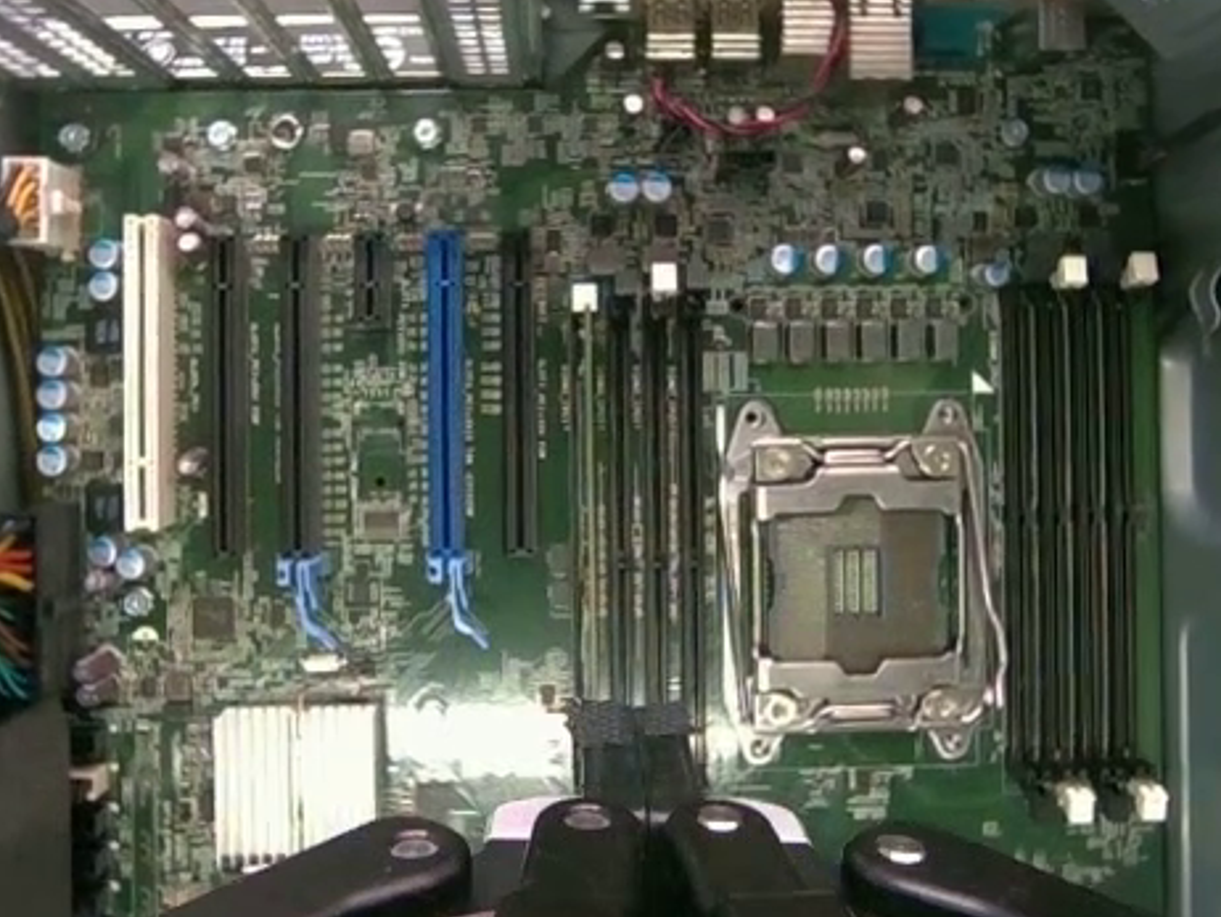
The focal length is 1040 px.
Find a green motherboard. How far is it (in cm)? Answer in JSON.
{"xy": [662, 294], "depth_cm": 28.5}
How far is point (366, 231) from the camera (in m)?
0.298
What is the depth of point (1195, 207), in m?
0.287
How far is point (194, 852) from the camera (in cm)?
29.3
